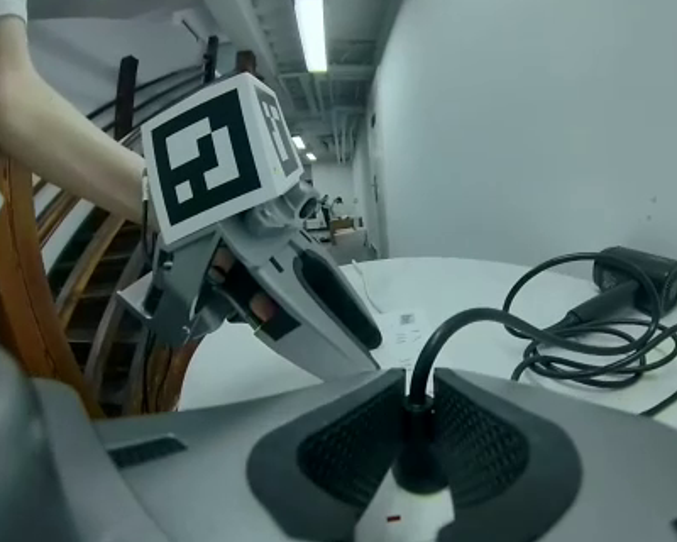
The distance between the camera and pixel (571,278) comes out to 12in.
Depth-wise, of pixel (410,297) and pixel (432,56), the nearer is pixel (410,297).
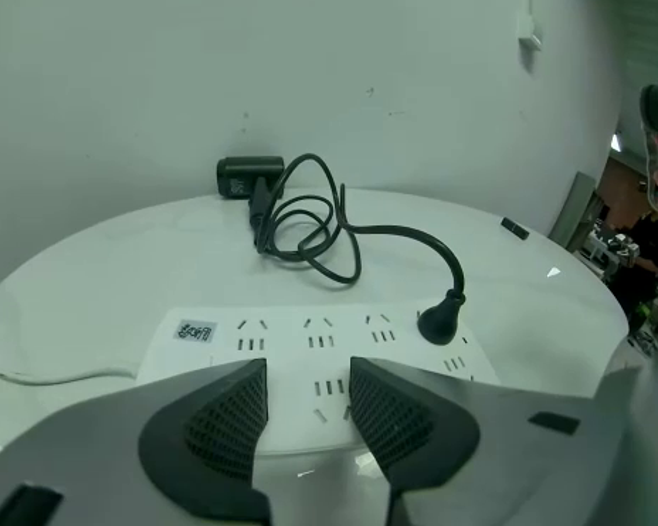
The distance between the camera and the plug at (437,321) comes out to 5in.
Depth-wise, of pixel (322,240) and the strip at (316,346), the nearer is the strip at (316,346).
